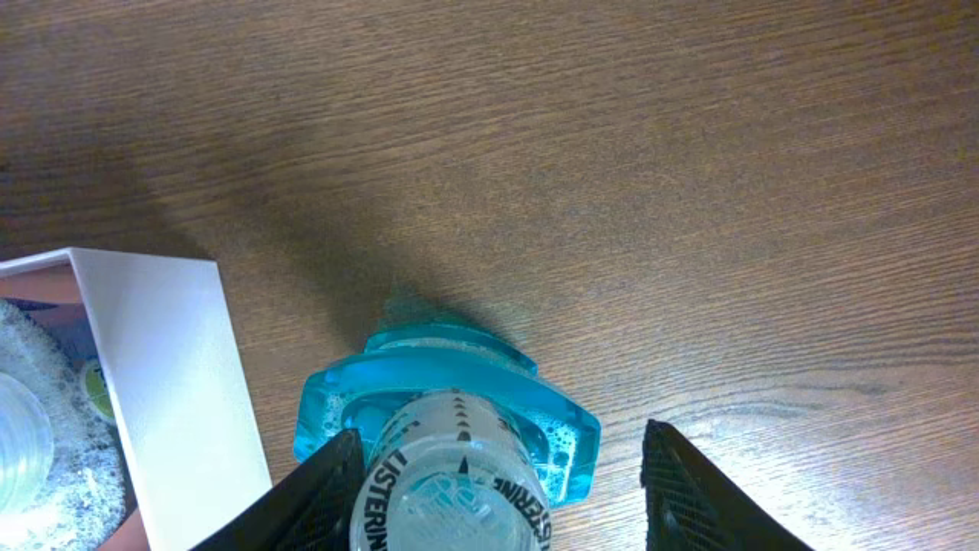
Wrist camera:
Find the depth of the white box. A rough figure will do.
Approx. 18 centimeters.
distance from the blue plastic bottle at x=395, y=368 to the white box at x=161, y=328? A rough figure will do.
Approx. 11 centimeters.
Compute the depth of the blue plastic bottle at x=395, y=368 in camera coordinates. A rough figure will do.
Approx. 13 centimeters.
